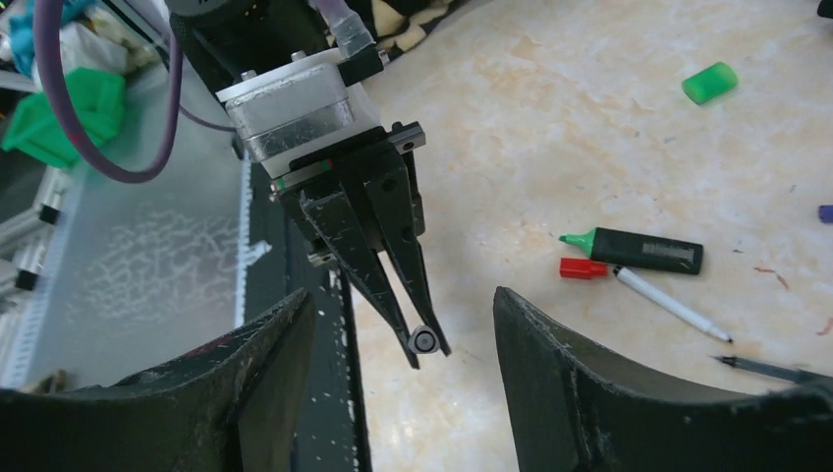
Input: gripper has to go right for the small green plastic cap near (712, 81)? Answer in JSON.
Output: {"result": true}
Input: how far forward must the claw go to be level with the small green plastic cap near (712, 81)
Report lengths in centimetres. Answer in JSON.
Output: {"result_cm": 24.4}
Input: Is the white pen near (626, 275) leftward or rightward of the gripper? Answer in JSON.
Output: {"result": "right"}
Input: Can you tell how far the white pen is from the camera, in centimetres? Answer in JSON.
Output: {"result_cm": 31.3}
